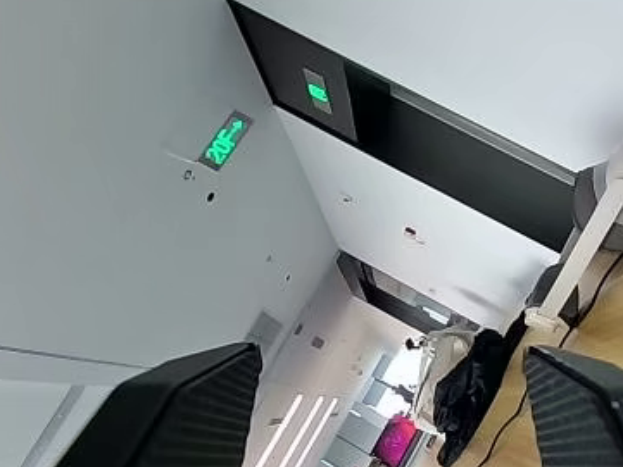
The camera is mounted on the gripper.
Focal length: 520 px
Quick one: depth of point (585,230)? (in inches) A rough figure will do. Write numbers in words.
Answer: Twenty-four inches.
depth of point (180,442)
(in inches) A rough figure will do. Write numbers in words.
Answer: Three inches.
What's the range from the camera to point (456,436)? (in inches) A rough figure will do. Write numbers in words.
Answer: Forty-five inches.
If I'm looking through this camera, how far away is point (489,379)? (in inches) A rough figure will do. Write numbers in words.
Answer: Forty-three inches.
